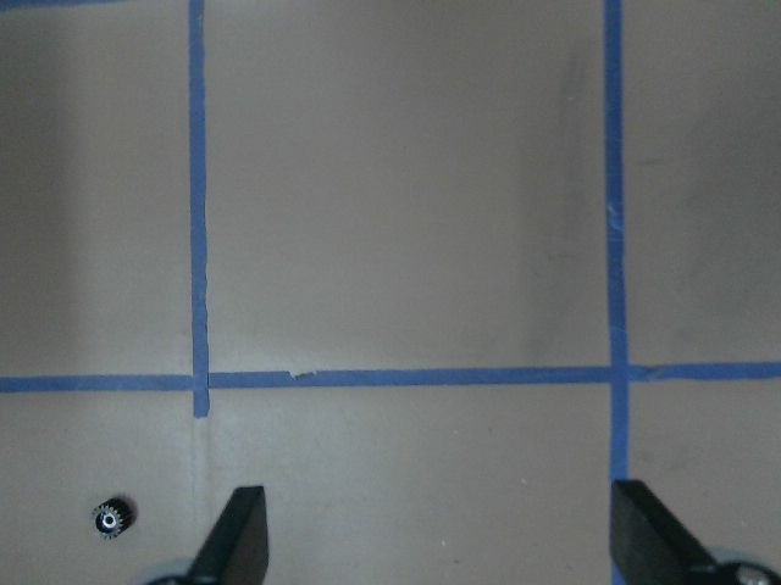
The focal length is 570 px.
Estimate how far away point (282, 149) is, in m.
0.339
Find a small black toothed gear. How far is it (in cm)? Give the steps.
Location: (112, 517)
Edges: (95, 528), (130, 505)
Apparent span = sqrt((130 - 95)**2 + (528 - 505)**2) = 42 px
Real span ~ 2.5 cm
Distance = focal length * real span / apparent span = 570 * 2.5 / 42 = 33.9 cm
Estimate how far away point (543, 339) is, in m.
0.328
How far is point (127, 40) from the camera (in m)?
0.346
